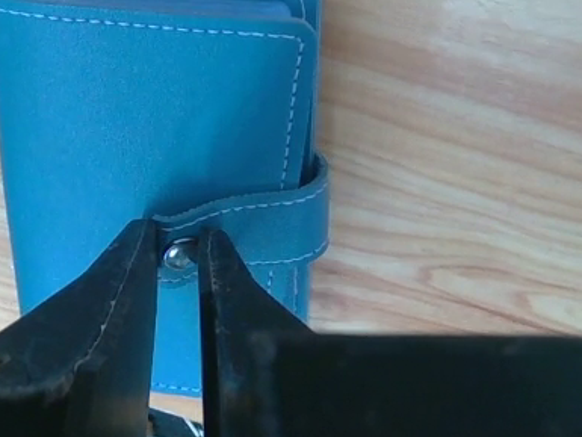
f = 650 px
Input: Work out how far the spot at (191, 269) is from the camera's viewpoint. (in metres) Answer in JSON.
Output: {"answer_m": 0.151}
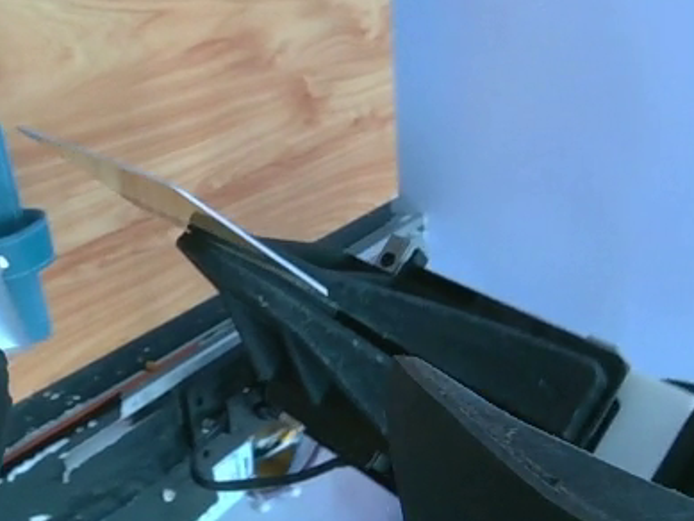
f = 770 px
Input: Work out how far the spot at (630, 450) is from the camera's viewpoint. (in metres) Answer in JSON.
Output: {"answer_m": 0.231}
